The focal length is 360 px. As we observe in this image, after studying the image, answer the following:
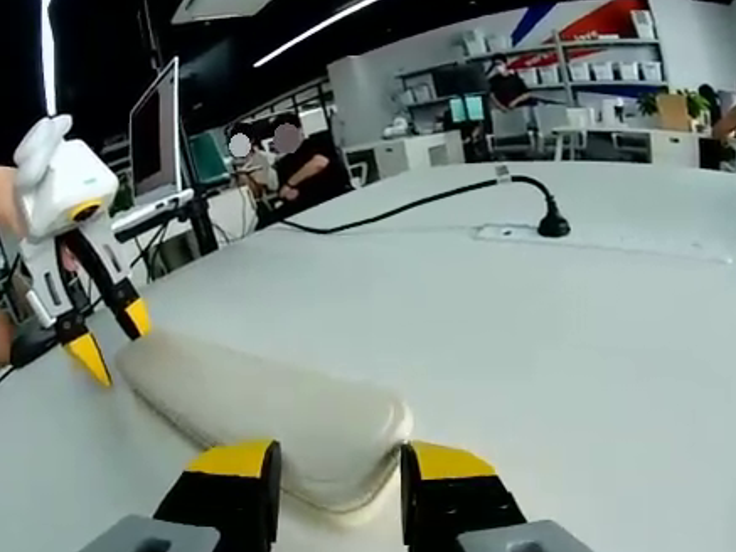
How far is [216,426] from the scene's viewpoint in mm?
141

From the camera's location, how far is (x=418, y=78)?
14.889 feet

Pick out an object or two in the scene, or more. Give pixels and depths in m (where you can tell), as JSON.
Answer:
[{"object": "power strip", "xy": [602, 244], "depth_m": 0.301}, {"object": "monitor", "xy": [162, 125], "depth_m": 0.524}, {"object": "black cable", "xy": [398, 209]}, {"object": "white table", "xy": [617, 386], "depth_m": 0.147}]

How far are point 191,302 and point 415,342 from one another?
11.31 inches

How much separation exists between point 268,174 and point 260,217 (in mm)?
417

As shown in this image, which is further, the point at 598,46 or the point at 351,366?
the point at 598,46

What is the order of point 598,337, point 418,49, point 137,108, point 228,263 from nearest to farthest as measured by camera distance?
point 598,337, point 228,263, point 137,108, point 418,49

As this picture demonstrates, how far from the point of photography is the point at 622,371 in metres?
0.15

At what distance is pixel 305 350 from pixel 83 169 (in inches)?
8.07

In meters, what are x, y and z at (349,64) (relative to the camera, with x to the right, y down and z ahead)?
(-0.236, -3.293, 4.829)

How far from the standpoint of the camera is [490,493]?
0.242 ft

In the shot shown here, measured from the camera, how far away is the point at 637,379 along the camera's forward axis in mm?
145

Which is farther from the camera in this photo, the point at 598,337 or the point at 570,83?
the point at 570,83

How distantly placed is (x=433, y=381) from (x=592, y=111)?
3.05 metres

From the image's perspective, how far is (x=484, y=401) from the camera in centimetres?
16.7

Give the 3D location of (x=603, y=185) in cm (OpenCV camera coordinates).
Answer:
(41.3, -15.7, 50.6)

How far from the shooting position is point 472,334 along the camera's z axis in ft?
0.73

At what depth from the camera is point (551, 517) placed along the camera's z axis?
0.10 m
